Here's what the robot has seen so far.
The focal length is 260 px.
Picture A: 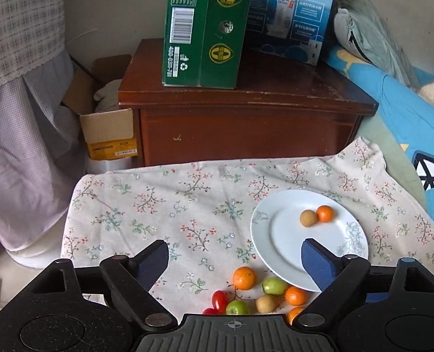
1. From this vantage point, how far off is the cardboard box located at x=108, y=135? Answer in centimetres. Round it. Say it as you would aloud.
fifty-six centimetres
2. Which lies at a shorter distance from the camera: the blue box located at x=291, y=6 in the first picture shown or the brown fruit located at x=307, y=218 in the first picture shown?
the brown fruit
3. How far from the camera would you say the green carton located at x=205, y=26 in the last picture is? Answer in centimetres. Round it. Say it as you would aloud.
thirty-two centimetres
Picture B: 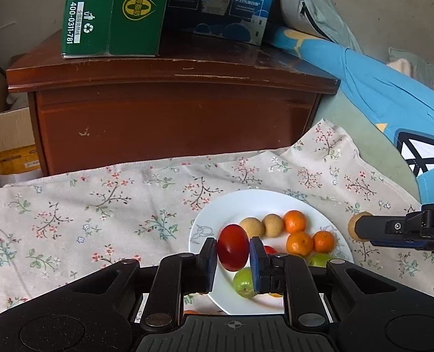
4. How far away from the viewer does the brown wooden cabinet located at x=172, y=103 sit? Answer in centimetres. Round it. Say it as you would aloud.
thirty-three centimetres
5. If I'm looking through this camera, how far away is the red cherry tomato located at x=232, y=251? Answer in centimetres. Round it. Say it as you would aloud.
fourteen centimetres
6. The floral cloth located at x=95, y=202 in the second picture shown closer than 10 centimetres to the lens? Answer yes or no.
no
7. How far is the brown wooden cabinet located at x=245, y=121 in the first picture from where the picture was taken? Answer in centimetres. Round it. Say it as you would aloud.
forty-five centimetres
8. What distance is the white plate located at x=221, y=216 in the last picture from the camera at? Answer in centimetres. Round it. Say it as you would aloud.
thirty-two centimetres
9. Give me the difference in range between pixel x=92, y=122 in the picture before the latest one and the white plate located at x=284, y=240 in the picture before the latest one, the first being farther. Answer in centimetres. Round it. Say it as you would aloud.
fourteen centimetres
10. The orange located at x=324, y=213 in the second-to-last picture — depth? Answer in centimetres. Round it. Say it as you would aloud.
forty-one centimetres
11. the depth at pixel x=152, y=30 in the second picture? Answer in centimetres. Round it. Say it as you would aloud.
twenty-five centimetres
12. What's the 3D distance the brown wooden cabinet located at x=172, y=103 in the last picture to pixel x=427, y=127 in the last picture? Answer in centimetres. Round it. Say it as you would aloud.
thirty-five centimetres
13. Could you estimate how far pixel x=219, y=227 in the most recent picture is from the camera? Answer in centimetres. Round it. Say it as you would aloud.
thirty-one centimetres
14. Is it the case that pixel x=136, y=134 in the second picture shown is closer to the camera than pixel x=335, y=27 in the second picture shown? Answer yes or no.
yes
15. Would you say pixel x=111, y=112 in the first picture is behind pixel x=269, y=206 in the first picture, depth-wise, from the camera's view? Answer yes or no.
yes
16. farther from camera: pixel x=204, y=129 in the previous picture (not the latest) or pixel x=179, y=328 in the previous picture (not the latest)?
pixel x=204, y=129 in the previous picture (not the latest)
